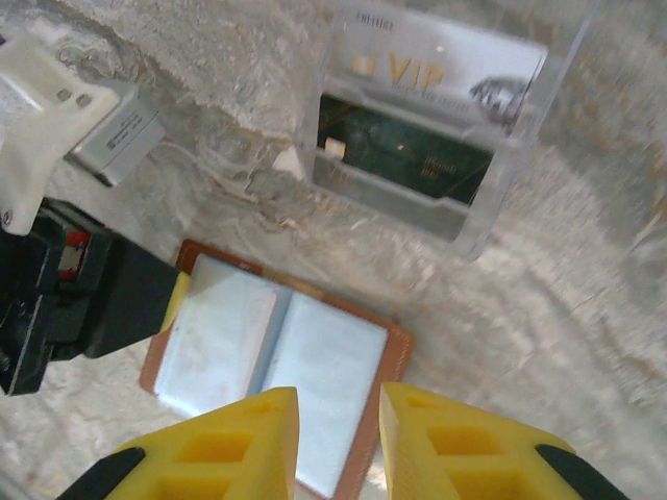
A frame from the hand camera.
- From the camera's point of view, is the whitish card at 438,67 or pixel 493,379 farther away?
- Pixel 493,379.
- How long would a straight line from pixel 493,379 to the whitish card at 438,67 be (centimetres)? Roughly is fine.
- 16 centimetres.
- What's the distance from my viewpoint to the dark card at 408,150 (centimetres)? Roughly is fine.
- 19 centimetres.
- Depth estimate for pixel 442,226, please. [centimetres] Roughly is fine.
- 21 centimetres.
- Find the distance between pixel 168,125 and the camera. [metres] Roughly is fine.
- 0.27 metres.
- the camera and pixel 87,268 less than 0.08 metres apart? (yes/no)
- No.
